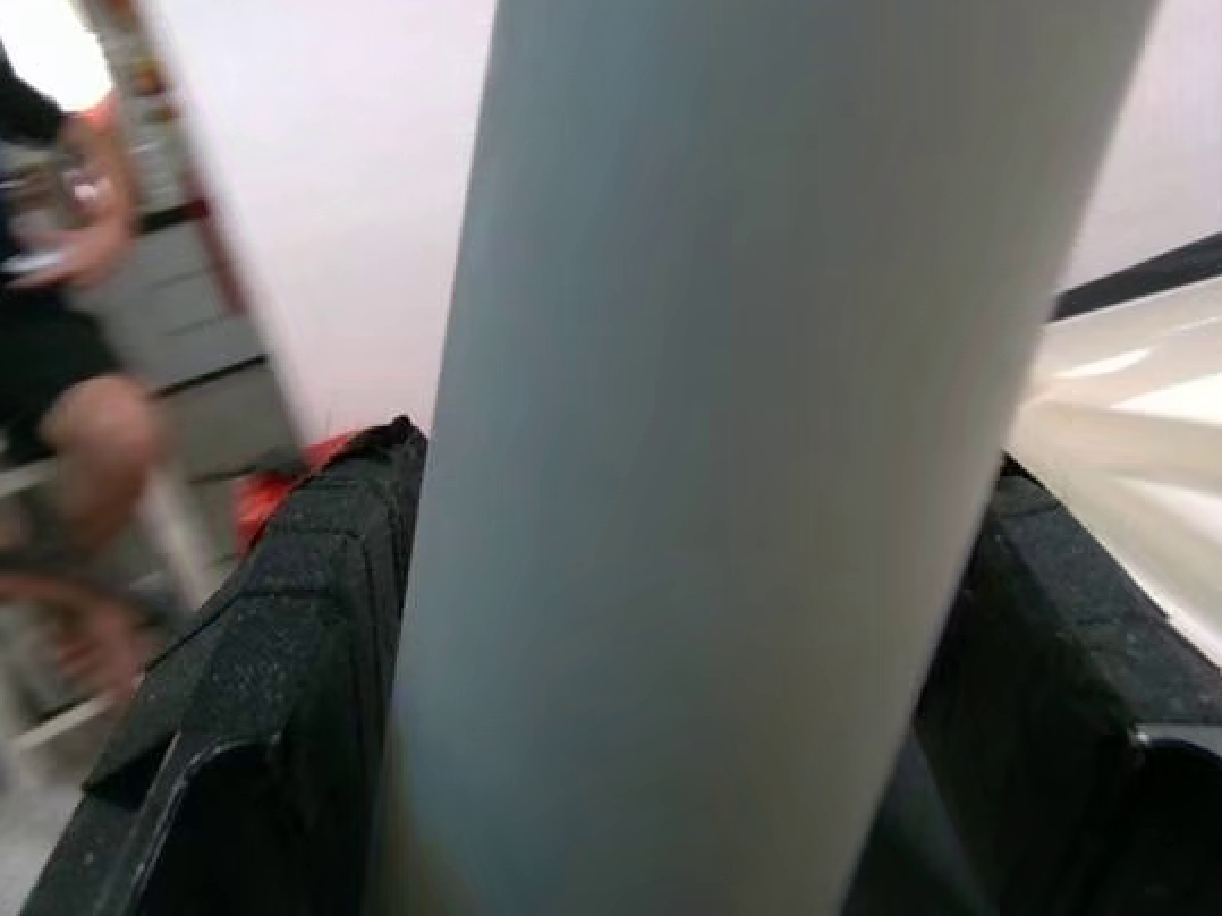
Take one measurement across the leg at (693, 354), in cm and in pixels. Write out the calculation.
Actual span ~ 3.8 cm
Endpoints: (450, 317), (1015, 405)
Span in pixels = sqrt((1015 - 450)**2 + (405 - 317)**2) = 572 px
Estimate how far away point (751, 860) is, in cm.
6.2
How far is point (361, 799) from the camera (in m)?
0.068
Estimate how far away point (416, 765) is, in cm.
6.7
